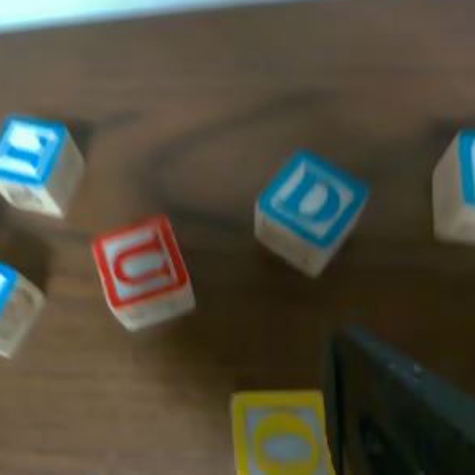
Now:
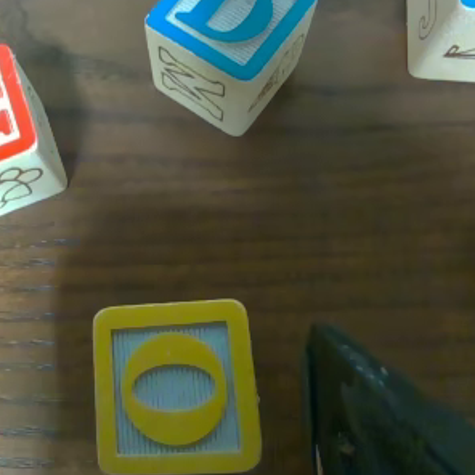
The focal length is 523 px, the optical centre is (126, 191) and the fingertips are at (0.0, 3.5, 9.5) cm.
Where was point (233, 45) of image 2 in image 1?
[314, 224]
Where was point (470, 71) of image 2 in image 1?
out of view
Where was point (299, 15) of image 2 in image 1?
[357, 205]
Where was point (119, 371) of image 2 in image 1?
[250, 437]
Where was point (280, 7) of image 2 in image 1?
[344, 200]
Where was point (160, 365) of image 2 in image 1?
[276, 433]
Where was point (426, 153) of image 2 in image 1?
[450, 290]
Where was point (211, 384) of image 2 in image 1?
[307, 447]
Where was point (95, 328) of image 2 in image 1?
[232, 406]
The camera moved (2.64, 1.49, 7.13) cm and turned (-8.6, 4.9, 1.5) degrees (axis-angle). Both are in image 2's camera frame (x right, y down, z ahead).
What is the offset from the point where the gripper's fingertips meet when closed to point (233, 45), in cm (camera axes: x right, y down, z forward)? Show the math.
Match in image 1: (314, 224)
Lens distortion: small
Corrected for the turn = (314, 224) rotated by (8.6, -4.9, -1.5) degrees = (265, 141)
Parallax in y = 141 − 45 = 96 px
Pixels from centre = 141 − 191 = -50 px
Depth = (focal length × move down − pixels from centre × move ahead) / parallax = (523 × 1.49 − (-50) × 7.13) / 96 = (779.27 − (-356.5)) / 96 = 1135.77 / 96 = 11.8 cm
Right of the camera = (x − centre x) × depth / focal length = (233 − 126) × 11.8 / 523 = 2.4 cm
Down from the camera = (y − centre y) × depth / focal length = (45 − 191) × 11.8 / 523 = -3.3 cm
Offset = (right, down, depth) − fingertips = (2.4, -3.3, 11.8) − (0.0, 3.5, 9.5) = (2.4, -6.8, 2.3) cm
Would closing now pinch that exact spot? no
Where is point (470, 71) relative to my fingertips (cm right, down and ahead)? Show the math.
Match in image 1: out of view, so can't triangulate
Estimated depth ≈ 13.2 cm
Right of the camera = (x − centre x) × depth / focal length = (470 − 126) × 13.2 / 523 = 8.7 cm
Down from the camera = (y − centre y) × depth / focal length = (71 − 191) × 13.2 / 523 = -3.0 cm
Offset = (right, down, depth) − fingertips = (8.7, -3.0, 13.2) − (0.0, 3.5, 9.5) = (8.7, -6.5, 3.7) cm
Would closing now pinch that exact spot? no
